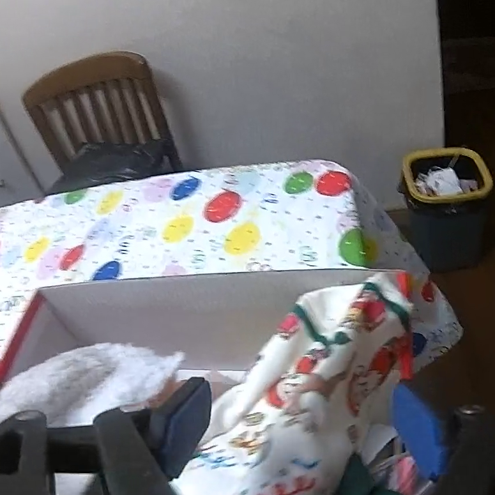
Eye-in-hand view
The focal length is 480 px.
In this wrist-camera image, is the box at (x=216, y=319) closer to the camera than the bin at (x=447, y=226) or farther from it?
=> Closer
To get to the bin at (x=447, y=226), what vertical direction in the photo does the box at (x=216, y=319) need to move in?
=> Up
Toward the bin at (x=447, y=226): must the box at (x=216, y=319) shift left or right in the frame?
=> Right
